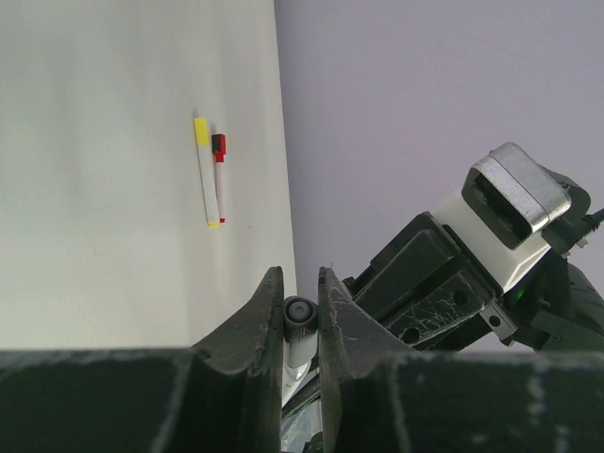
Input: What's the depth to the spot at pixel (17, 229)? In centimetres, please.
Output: 25.1 cm
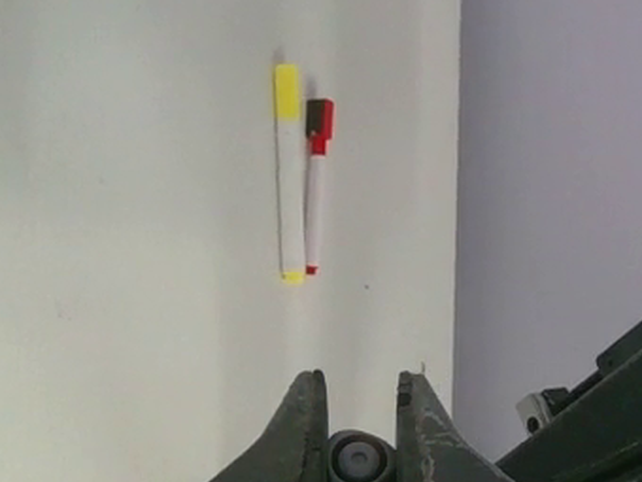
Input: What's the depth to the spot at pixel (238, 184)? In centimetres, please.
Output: 43.5 cm
